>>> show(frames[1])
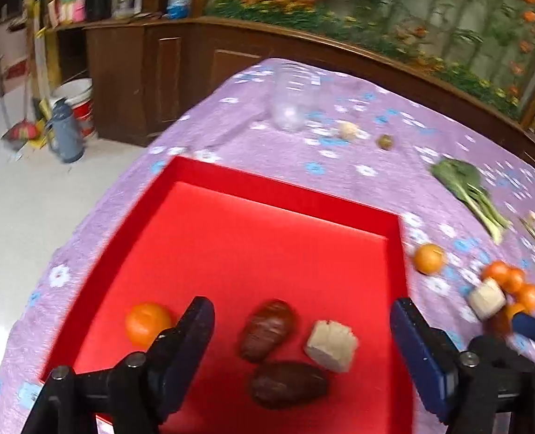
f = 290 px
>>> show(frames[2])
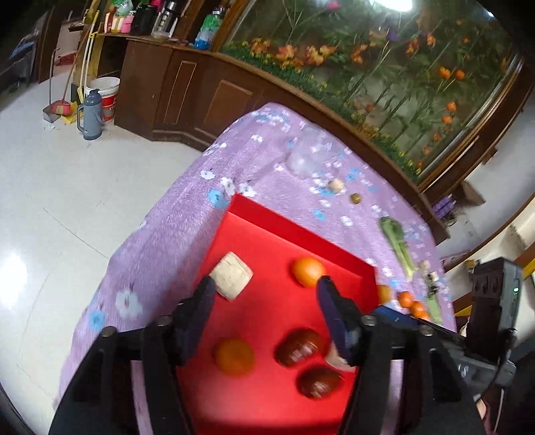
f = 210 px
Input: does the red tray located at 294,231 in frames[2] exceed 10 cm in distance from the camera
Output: Yes.
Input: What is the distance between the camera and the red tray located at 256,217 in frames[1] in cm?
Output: 27.3
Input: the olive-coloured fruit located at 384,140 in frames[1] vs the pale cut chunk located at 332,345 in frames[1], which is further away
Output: olive-coloured fruit
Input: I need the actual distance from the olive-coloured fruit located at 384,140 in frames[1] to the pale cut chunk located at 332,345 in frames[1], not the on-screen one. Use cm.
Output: 34.4
